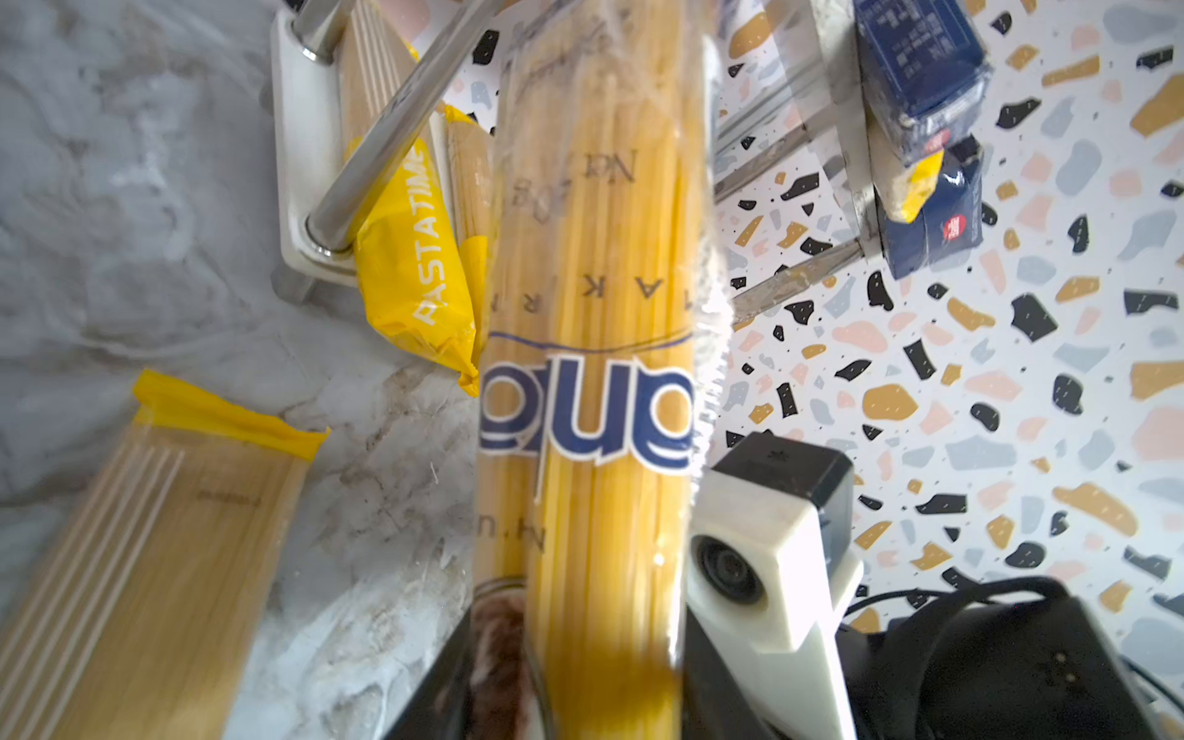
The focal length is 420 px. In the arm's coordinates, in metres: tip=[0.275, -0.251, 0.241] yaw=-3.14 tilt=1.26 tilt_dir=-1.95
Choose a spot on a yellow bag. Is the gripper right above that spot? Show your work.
Yellow bag: pixel (413, 286)
Going straight down, the gripper lands at: (241, 678)
Offset right in the image ~ -0.017 m (as if seen from straight overhead; perspective puts the point's pixel right of the landing spot)
Offset up in the image ~ 0.176 m
Image right, in the arm's axes = (cos(yaw), sin(yaw)) = (cos(-3.14), sin(-3.14)) = (-1.000, -0.002)
Image up, in the arm's axes = (-sin(yaw), cos(yaw)) = (0.002, -1.000)
Move = offset right * image right + offset up * image up = -0.017 * (-1.000, -0.002) + 0.176 * (0.002, -1.000) = (0.017, -0.176) m
Target = tip + move = (0.275, -0.251) + (0.017, -0.176) = (0.292, -0.427) m
Distance to move = sqrt(0.017**2 + (-0.176)**2) = 0.177 m
Lined up (within 0.02 m)? 0.177 >= 0.02, so no
